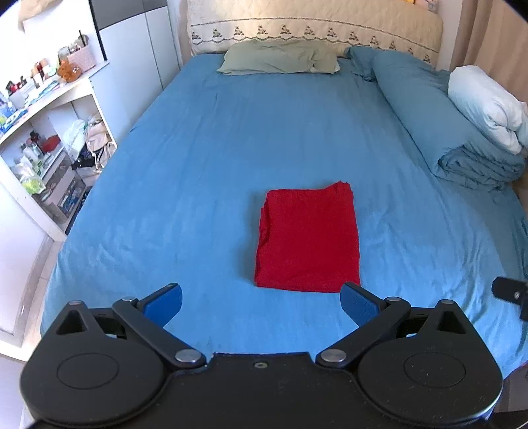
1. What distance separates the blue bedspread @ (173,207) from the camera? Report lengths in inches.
24.7 in
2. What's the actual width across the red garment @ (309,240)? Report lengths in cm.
23.9 cm
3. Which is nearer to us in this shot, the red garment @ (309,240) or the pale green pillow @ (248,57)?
the red garment
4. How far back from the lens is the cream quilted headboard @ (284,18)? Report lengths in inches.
44.6 in
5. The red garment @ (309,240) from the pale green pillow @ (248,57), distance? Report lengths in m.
1.121 m
